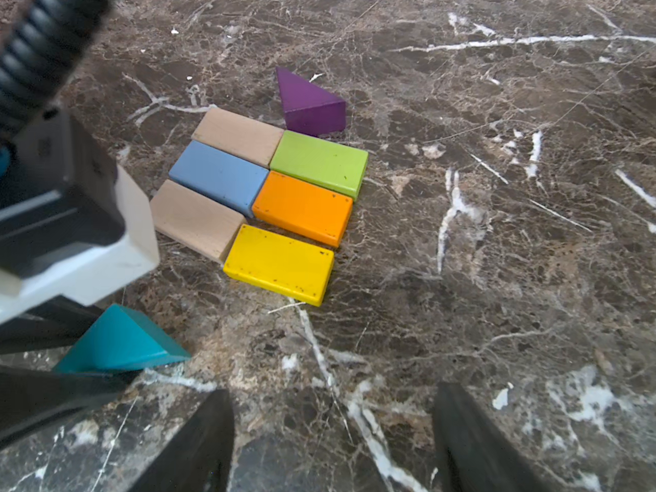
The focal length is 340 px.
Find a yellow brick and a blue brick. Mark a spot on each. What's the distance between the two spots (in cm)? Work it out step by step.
Yellow brick: at (284, 266), depth ≈ 19.8 cm
Blue brick: at (216, 174), depth ≈ 22.4 cm
Offset in the image plane ≈ 7.0 cm
Depth offset = 22.4 - 19.8 = 2.6 cm
Straight-line distance = √(offset in the image plane² + depth offset²) = √(7.0² + 2.6²) = 7.5 cm
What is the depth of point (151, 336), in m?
0.17
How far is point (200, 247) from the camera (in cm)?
20.4
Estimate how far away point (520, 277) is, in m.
0.21
